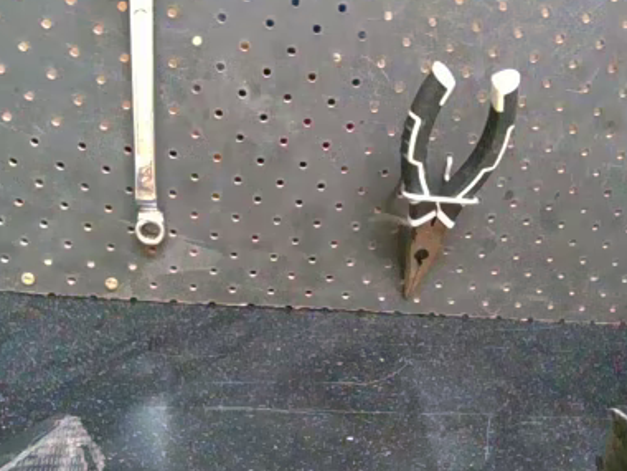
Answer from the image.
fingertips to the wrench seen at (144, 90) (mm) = 254
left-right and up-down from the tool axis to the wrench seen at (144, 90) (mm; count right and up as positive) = -118, 20
